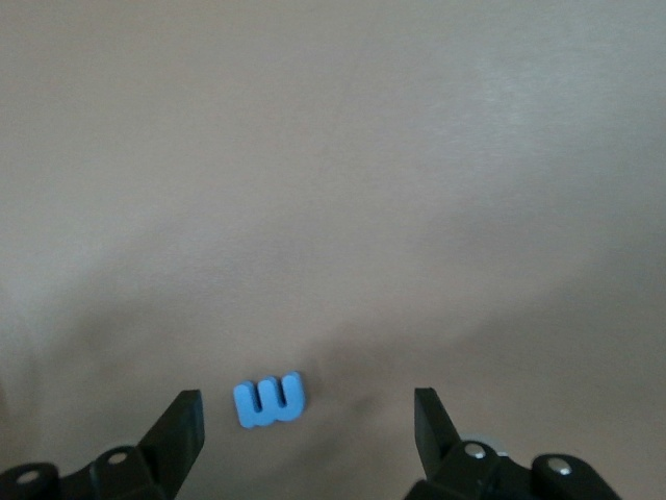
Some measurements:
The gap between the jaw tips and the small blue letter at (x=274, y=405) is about 6.3 cm.
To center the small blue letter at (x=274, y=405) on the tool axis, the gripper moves 2.2 cm to the left and 3.0 cm down.
